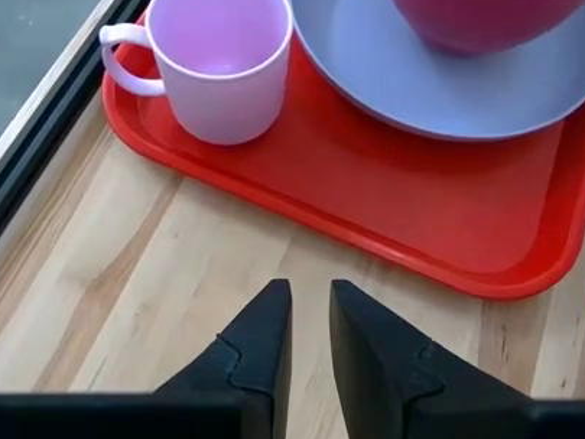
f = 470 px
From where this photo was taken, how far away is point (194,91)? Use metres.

Roughly 0.273 m from the viewpoint.

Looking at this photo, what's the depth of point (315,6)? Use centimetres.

Approximately 37.7 cm.

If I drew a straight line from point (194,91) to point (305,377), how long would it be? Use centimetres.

They're about 18.7 cm apart.

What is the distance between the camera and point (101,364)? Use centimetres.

About 28.6 cm from the camera.

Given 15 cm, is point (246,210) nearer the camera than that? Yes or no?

No

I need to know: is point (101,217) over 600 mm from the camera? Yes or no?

No

